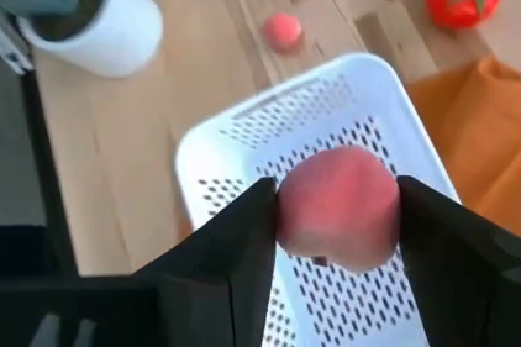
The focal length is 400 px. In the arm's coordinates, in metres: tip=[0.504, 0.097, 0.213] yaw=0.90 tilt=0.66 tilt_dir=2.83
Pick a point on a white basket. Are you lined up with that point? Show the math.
White basket: at (308, 137)
Where the gripper would land if lowered straight down: (341, 193)
Error right in the picture ≈ -0.061 m
Error up in the picture ≈ 0.062 m
Picture right, in the arm's axes = (cos(yaw), sin(yaw)) = (cos(0.90), sin(0.90)) = (0.622, 0.783)
Picture up, in the arm's axes = (-sin(yaw), cos(yaw)) = (-0.783, 0.622)
Move = error right * picture right + error up * picture up = -0.061 * (0.622, 0.783) + 0.062 * (-0.783, 0.622) = (-0.086, -0.009) m
New position = tip + move = (0.504, 0.097) + (-0.086, -0.009) = (0.418, 0.088) m
Length of the move = sqrt((-0.086)^2 + (-0.009)^2) = 0.086 m
Lined up (within 0.02 m)? 0.086 >= 0.02, so no
